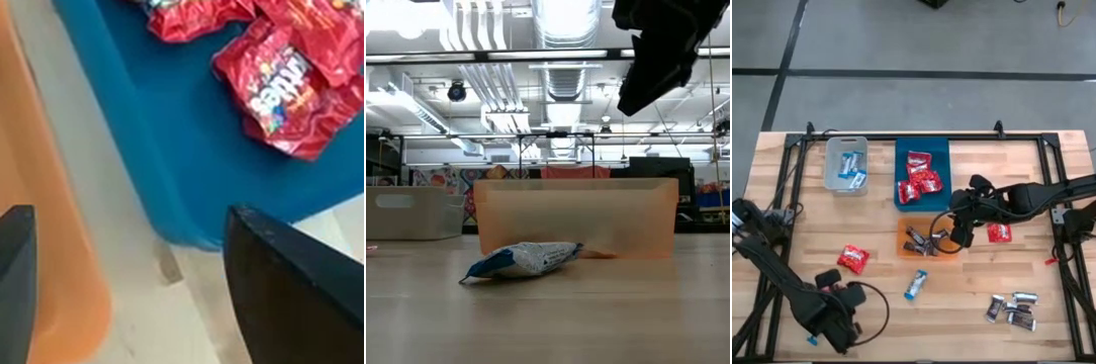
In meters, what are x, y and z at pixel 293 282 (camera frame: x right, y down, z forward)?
(0.015, 0.014, 0.084)

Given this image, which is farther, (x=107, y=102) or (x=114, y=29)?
(x=114, y=29)

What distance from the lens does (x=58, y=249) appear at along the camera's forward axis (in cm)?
23.8

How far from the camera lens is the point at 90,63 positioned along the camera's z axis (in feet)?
0.880

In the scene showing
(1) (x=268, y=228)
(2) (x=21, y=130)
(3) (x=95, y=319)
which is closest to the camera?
(1) (x=268, y=228)

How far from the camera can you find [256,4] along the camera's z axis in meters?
0.314

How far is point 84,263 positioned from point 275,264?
0.418ft

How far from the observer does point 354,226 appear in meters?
0.312

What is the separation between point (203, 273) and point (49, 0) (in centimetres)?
16.3

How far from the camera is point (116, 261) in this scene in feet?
0.887

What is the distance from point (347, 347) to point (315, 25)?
0.268 metres

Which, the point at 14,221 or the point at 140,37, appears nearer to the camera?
the point at 14,221

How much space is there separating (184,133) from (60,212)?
96 mm

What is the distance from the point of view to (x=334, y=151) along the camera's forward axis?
0.319 m

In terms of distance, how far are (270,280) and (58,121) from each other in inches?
8.16

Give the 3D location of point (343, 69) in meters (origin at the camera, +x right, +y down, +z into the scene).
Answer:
(0.084, -0.060, 0.314)

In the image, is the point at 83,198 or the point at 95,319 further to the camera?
the point at 83,198

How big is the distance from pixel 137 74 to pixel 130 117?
0.066 metres

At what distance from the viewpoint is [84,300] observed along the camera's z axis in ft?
0.671

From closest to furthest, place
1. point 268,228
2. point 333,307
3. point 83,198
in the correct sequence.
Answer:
point 333,307, point 268,228, point 83,198

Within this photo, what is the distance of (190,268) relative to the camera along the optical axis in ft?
0.919

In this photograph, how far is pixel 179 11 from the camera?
0.290 metres

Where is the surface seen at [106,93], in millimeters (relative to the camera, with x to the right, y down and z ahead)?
(-36, -41, 261)
